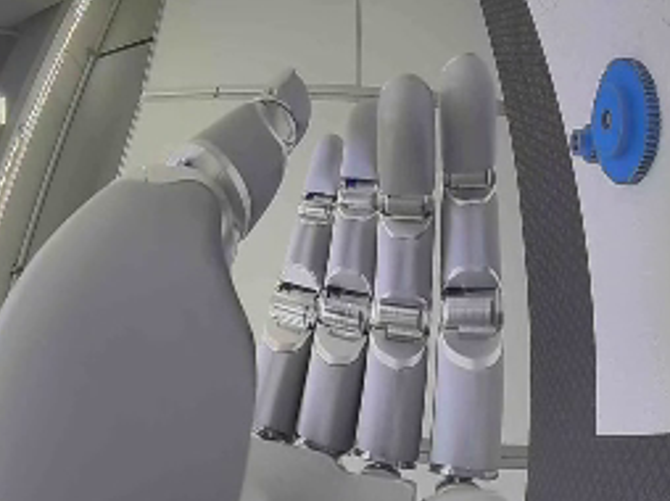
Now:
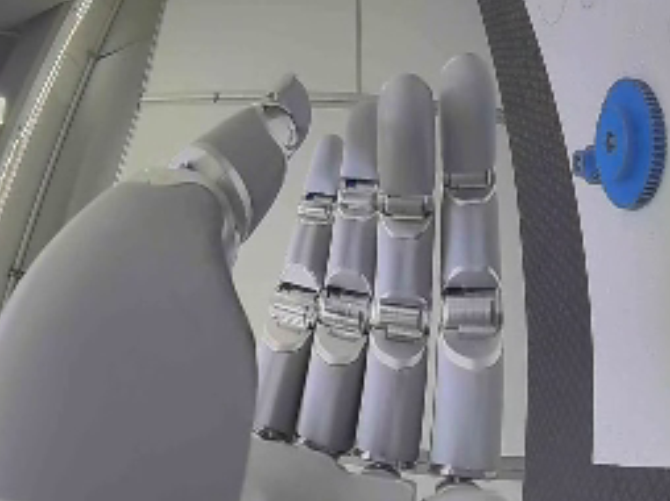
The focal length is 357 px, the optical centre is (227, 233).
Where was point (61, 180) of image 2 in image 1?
[63, 178]
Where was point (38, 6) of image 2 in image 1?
[37, 5]
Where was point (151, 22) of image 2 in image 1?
[151, 18]
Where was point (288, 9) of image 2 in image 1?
[288, 3]
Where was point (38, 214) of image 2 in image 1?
[40, 212]
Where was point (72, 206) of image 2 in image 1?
[74, 204]
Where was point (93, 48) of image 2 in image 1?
[93, 46]
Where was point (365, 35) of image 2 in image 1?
[365, 28]
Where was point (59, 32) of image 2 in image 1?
[59, 31]
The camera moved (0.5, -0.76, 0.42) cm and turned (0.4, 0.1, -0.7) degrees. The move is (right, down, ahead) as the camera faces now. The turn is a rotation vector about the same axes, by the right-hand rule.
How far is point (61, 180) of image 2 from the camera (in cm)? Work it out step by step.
Match in image 1: (63, 178)
Lens distortion: too large to triangulate
Estimated depth ≈ 163.0 cm
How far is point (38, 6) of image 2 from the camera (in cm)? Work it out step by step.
Match in image 1: (37, 5)
Lens distortion: too large to triangulate
Estimated depth ≈ 149.7 cm
